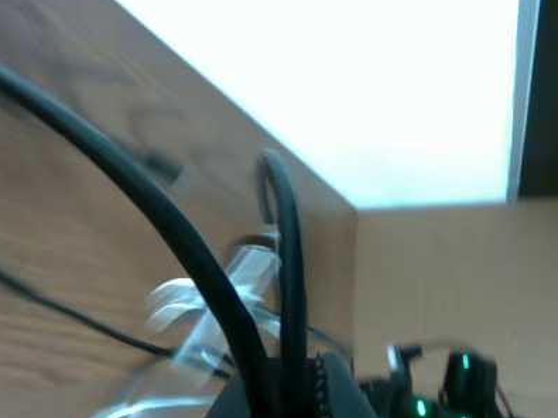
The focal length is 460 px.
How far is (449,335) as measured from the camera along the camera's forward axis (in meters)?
1.008

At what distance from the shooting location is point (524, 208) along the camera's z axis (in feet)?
3.318

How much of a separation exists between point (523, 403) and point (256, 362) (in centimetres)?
105.3

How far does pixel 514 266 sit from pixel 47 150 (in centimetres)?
95.0

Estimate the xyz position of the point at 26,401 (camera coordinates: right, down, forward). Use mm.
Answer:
(-190, 145, 347)

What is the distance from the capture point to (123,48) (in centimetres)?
45.7

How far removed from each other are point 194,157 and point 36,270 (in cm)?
24.0

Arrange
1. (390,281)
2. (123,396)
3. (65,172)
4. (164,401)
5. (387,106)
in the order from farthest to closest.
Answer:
(390,281) > (387,106) > (164,401) > (123,396) > (65,172)

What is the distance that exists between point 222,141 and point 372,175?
413mm

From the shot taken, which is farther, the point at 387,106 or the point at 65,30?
the point at 387,106

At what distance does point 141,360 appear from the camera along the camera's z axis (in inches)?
18.13

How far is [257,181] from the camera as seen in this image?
702 millimetres

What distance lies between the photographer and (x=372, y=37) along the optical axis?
1.583ft

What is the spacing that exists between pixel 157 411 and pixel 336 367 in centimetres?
45.4

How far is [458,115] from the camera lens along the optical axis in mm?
648

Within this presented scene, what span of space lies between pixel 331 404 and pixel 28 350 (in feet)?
1.159

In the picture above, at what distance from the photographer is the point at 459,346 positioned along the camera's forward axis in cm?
99.5

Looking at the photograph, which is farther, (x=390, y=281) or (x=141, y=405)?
(x=390, y=281)

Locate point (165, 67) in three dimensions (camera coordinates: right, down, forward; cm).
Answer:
(-12.5, -15.7, 51.5)

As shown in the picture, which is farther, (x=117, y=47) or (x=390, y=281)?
(x=390, y=281)

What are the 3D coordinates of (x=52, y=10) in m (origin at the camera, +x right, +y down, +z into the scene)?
(-0.186, -0.164, 0.385)

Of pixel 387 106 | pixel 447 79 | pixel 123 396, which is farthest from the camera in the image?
pixel 387 106

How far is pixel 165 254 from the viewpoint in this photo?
0.502m
